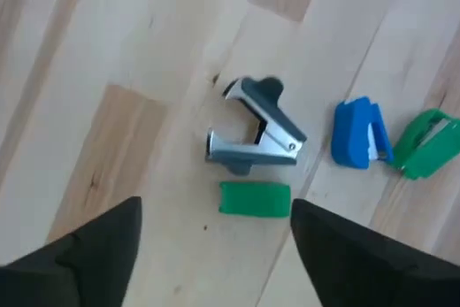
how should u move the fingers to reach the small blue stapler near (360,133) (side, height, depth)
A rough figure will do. That's 8 centimeters to the right, 2 centimeters up and 5 centimeters forward.
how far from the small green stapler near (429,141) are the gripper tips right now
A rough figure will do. Something like 13 centimeters.
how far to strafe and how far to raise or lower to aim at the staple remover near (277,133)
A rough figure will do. You'd go 4 centimeters to the right and 2 centimeters up.
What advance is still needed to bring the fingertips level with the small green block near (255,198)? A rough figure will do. 4 centimeters forward.
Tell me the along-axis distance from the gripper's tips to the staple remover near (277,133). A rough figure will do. Roughly 5 centimeters ahead of the tips.
